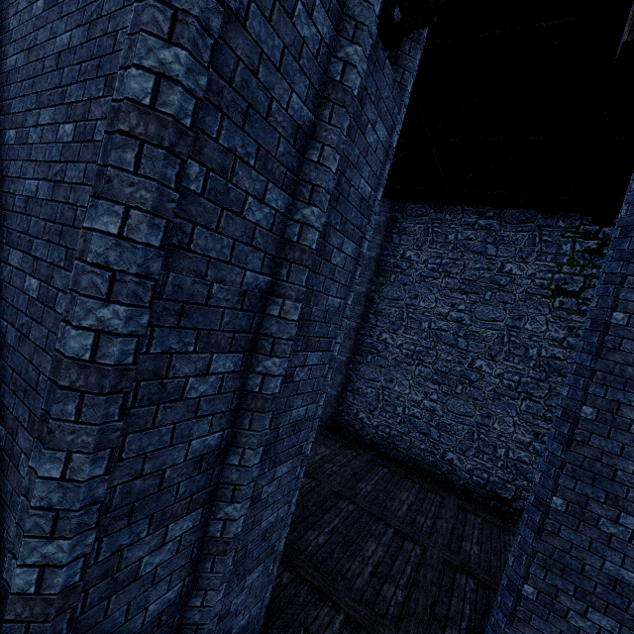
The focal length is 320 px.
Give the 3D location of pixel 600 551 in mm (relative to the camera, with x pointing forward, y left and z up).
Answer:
(4656, -4169, -3441)

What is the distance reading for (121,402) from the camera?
2.02m

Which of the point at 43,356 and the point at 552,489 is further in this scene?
the point at 552,489

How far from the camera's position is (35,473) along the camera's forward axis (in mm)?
1918

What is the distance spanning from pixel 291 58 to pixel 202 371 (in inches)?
101

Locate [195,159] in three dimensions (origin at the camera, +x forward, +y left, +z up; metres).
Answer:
(2.03, 0.78, 1.01)

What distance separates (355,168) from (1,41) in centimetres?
509

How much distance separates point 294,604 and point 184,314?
19.2 ft

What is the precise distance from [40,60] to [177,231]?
342cm

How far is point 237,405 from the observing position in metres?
3.00

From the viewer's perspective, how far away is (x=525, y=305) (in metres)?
10.6

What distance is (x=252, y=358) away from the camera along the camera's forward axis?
300 centimetres

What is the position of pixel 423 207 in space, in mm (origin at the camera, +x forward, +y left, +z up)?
(12547, -4215, 4333)

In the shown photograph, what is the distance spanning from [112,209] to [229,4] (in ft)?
4.80

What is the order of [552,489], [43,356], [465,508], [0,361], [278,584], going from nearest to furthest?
[43,356] < [0,361] < [552,489] < [278,584] < [465,508]

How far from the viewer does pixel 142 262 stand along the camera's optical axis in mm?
1901

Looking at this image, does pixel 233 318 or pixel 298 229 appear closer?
pixel 233 318

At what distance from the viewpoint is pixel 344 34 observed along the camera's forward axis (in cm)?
286

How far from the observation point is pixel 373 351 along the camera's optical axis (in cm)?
1304

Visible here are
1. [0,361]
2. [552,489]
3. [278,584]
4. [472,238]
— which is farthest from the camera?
[472,238]

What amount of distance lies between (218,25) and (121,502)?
317 cm

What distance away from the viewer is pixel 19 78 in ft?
12.3

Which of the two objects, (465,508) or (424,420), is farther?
(424,420)
